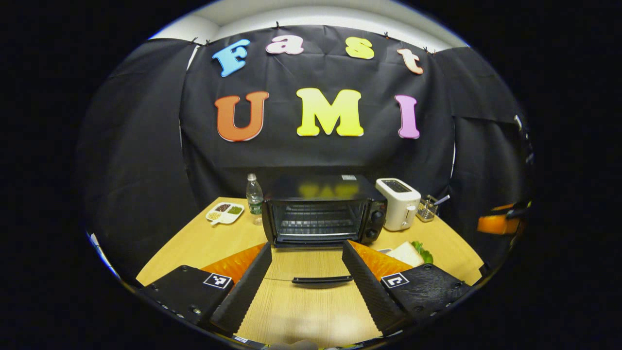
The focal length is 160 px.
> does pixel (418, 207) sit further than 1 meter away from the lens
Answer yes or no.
No.
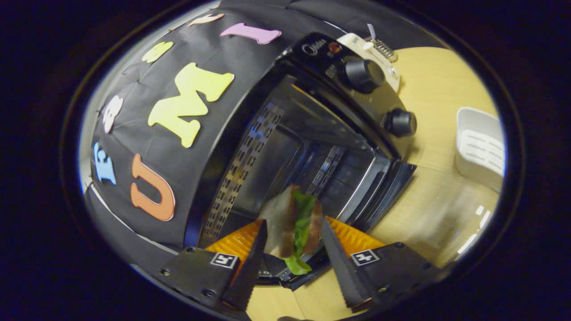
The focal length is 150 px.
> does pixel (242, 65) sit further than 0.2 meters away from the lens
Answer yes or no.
Yes.
